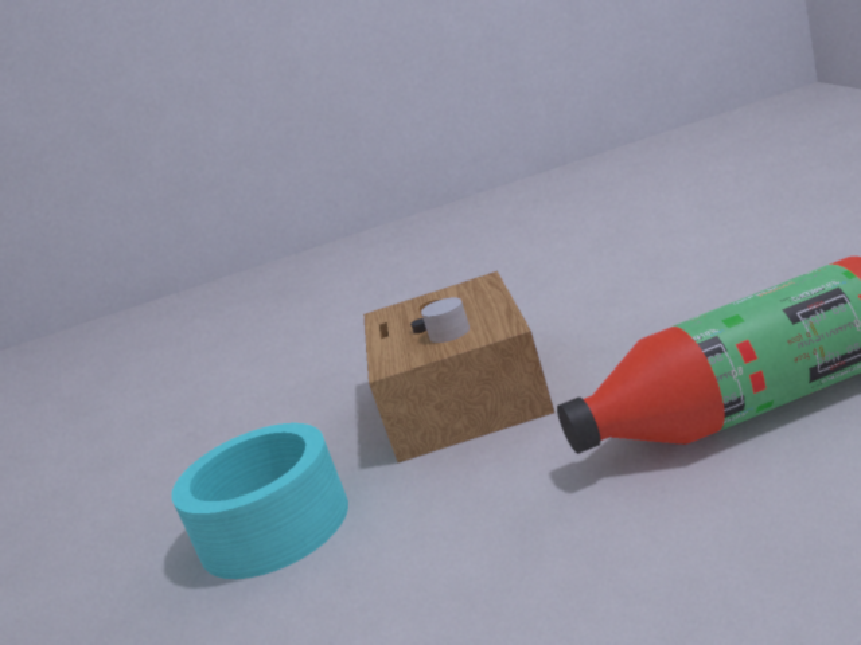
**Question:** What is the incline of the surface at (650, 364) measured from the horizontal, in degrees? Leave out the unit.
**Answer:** 36

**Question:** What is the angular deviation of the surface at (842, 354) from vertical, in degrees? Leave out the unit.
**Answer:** 5

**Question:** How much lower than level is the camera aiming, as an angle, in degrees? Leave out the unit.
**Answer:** 20

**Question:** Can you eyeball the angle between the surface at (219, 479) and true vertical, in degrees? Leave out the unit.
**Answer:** 0

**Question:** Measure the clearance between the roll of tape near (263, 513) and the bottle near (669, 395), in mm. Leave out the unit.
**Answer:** 144

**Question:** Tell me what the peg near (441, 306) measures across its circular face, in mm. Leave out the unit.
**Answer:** 28

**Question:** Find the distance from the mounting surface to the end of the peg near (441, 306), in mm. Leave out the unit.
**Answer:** 20

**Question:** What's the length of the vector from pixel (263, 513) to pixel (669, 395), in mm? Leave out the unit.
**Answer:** 239

